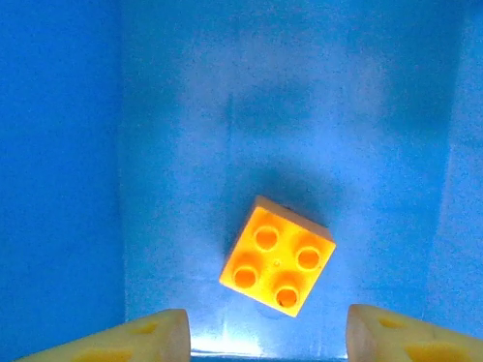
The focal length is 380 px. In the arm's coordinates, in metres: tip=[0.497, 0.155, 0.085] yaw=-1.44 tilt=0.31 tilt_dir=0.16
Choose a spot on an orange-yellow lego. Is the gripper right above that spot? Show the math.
Orange-yellow lego: pixel (279, 256)
Where the gripper would land: (269, 267)
Offset right in the picture ≈ 0.004 m
Offset up in the picture ≈ 0.005 m
Picture right, in the arm's axes = (cos(yaw), sin(yaw)) = (cos(-1.44), sin(-1.44)) = (0.130, -0.991)
Picture up, in the arm's axes = (-sin(yaw), cos(yaw)) = (0.991, 0.130)
Move = offset right * picture right + offset up * picture up = 0.004 * (0.130, -0.991) + 0.005 * (0.991, 0.130) = (0.005, -0.003) m
Target = tip + move = (0.497, 0.155) + (0.005, -0.003) = (0.502, 0.152) m
Length of the move = sqrt(0.005^2 + (-0.003)^2) = 0.006 m
Lined up (within 0.02 m)? 0.006 < 0.02, so yes
